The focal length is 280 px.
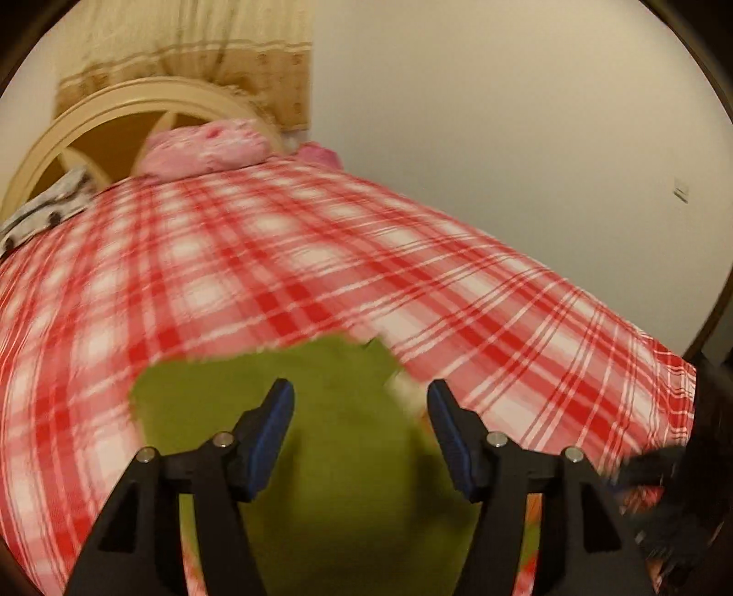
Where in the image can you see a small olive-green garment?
(330, 432)

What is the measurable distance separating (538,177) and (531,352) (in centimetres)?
103.9

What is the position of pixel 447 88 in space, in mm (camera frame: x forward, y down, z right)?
(1010, -1116, 449)

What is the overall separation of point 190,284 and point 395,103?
153.6 centimetres

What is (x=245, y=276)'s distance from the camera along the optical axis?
1.221 ft

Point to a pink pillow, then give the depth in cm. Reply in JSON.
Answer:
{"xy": [206, 147], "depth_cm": 85.9}

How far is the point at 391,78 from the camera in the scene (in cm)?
118.1

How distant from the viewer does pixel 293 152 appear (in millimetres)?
1482

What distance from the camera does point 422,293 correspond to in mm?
379

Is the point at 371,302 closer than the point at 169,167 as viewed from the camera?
Yes

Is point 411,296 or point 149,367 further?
point 411,296

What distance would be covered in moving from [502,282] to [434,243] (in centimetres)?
15.1

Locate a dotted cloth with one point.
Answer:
(50, 211)

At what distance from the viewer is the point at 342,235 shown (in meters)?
0.49

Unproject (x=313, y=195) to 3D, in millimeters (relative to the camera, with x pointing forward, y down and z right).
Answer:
(673, -302, -114)

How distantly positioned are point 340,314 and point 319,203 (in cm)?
39.3

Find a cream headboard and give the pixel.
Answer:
(137,96)

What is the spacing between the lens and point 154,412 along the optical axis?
180 millimetres

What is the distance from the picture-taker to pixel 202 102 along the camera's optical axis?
951mm

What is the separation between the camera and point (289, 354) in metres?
0.26

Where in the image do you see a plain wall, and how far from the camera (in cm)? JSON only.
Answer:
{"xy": [503, 136], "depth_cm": 94.9}

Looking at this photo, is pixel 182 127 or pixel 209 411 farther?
pixel 182 127

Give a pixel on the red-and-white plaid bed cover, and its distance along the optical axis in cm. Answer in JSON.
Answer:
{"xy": [413, 256], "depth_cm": 45.6}
